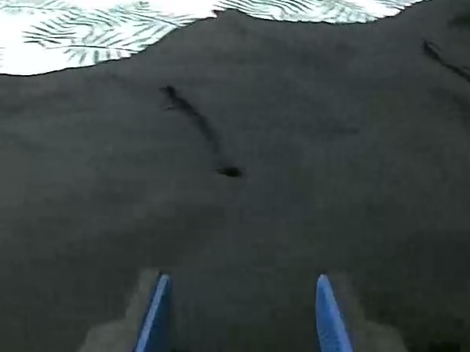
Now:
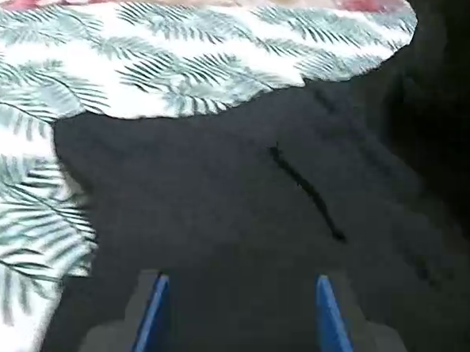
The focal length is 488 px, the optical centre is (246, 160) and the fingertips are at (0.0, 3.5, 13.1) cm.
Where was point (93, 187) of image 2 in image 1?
out of view
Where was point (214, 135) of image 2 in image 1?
[105, 82]
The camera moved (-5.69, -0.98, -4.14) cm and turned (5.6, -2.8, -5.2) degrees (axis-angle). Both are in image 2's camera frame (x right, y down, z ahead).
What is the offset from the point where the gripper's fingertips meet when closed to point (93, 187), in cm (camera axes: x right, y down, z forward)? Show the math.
Match in image 1: out of view, so can't triangulate
Estimated depth ~ 30.9 cm
Right of the camera ~ -10.1 cm
Down from the camera ~ 1.8 cm
From the fingertips = (right, down, depth) - fingertips = (-10.1, 1.8, 30.9) - (0.0, 3.5, 13.1) = (-10.1, -1.7, 17.8) cm
Between the fingers? no
